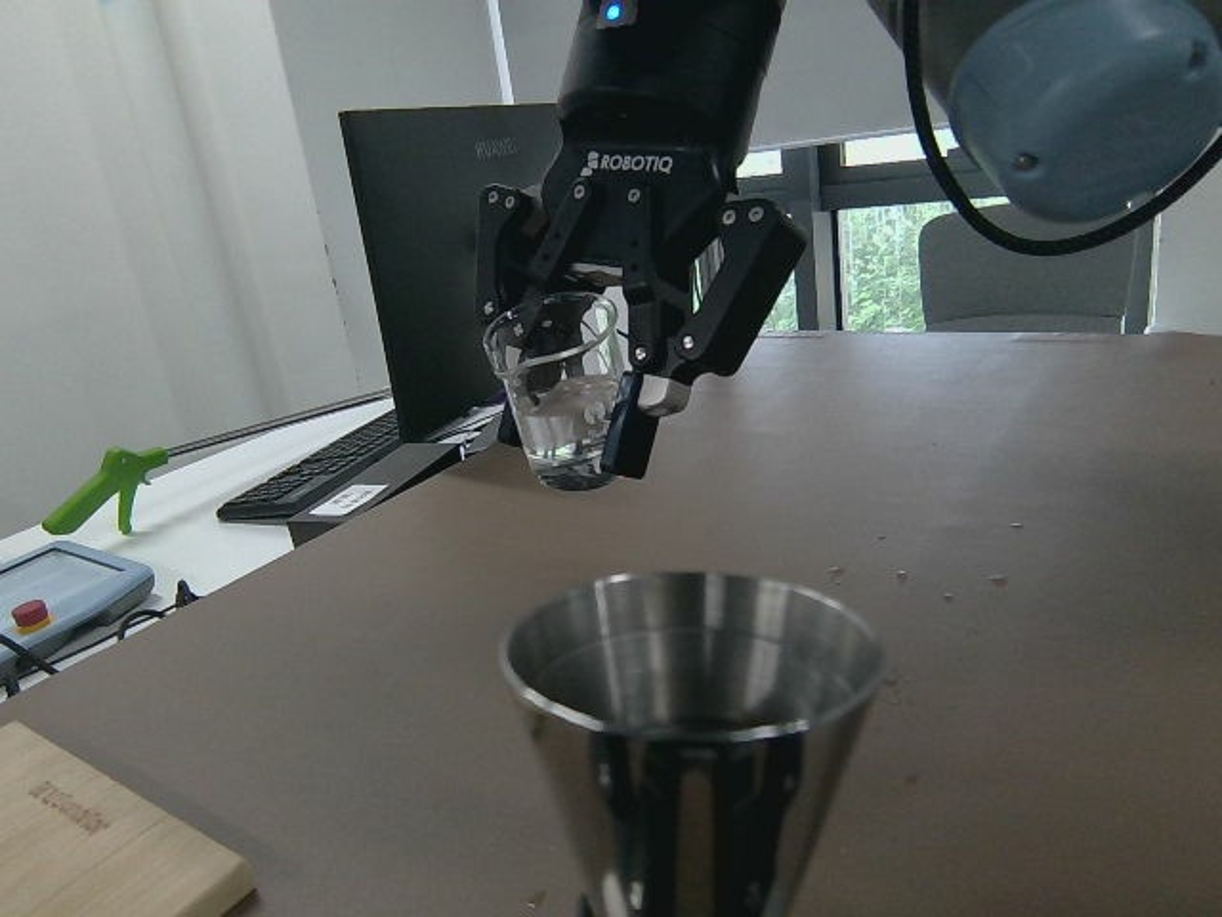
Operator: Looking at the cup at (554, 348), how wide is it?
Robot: Approx. 43 mm
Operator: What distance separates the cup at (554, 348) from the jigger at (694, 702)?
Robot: Approx. 164 mm
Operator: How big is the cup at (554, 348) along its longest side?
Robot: Approx. 70 mm
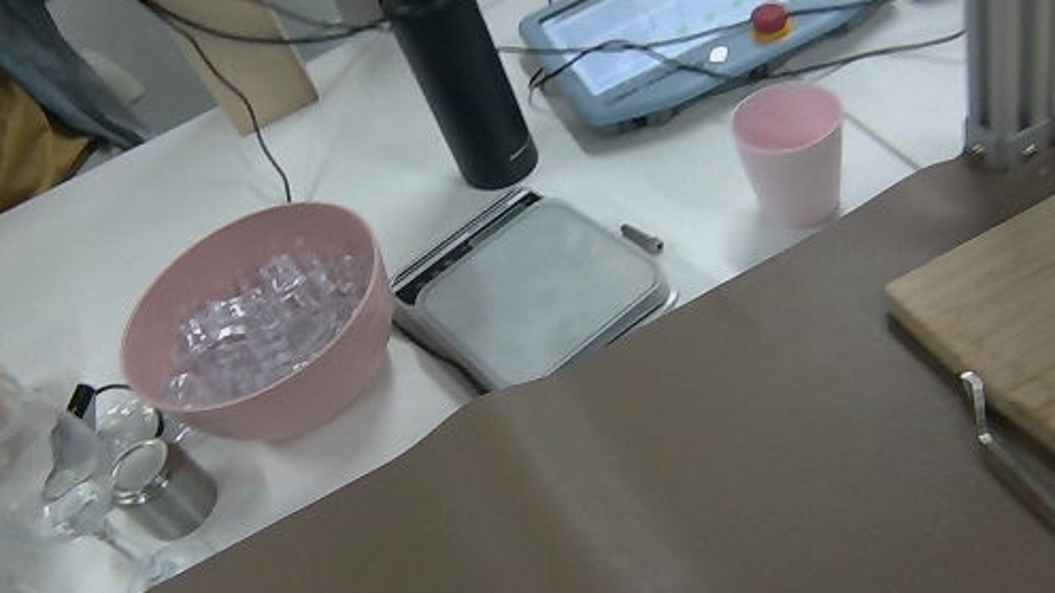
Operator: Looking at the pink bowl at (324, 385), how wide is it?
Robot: Approx. 189 mm
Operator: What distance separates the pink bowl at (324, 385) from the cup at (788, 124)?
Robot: Approx. 361 mm
